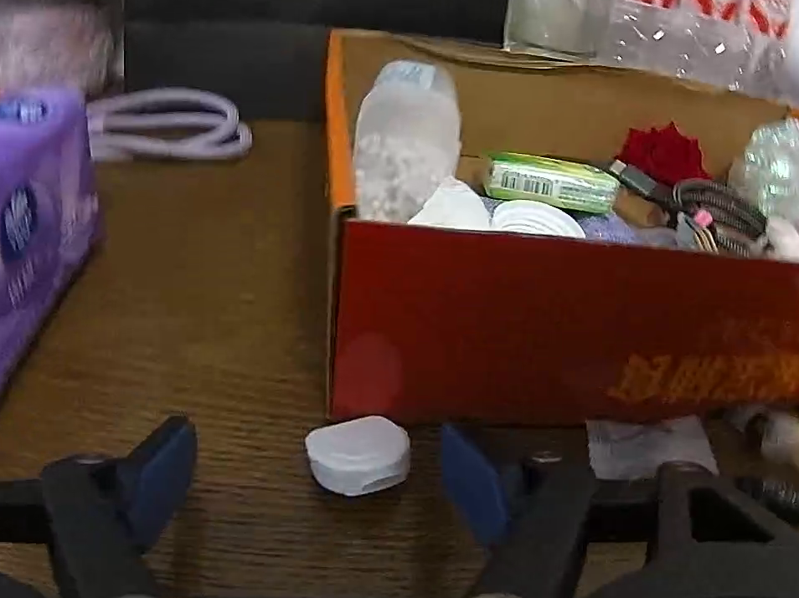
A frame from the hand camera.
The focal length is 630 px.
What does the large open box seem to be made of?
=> Printed cardboard
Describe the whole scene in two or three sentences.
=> Two dark gripper fingers with blue pads are positioned on either side of a small white object. Behind it is an open red and orange box filled with odds and ends, including a clear bottle, a green packet, a red flower-like item and some cables. A purple package and a looped white cord are off to the left.
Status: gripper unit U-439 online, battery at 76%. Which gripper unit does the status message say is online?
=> Unit U-439
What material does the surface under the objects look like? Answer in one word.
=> Wood
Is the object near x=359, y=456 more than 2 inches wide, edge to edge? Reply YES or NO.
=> NO
